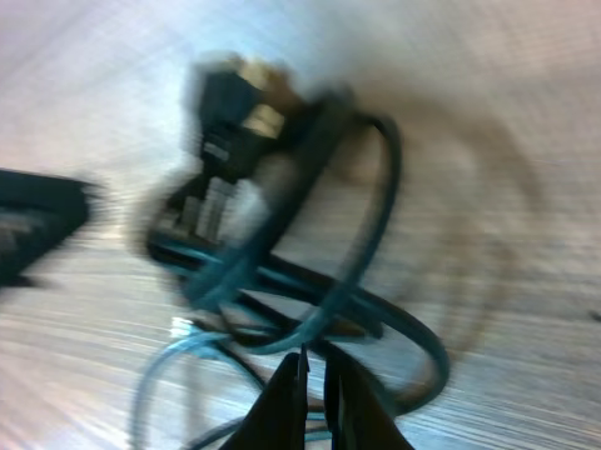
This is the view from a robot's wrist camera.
Prompt: Is the spot at pixel [366, 211] at a shallower depth than the spot at pixel [134, 166]?
Response: Yep.

Prompt: depth of the spot at pixel [353, 201]
Response: 16.0 cm or so.

Prompt: Which one's nearer, the spot at pixel [279, 374] or the spot at pixel [41, 385]?
Response: That's the spot at pixel [279, 374].

Prompt: Could you estimate how far the spot at pixel [203, 355] is from the camera?
Response: Depth: 22.7 cm.

Prompt: Along the viewing direction, how far away is the spot at pixel [0, 64]?
Response: The depth is 33.9 cm.

Prompt: How far apart are the spot at pixel [279, 374] and the spot at pixel [0, 64] in real space, point to point?
Response: I'd say 38.7 cm.

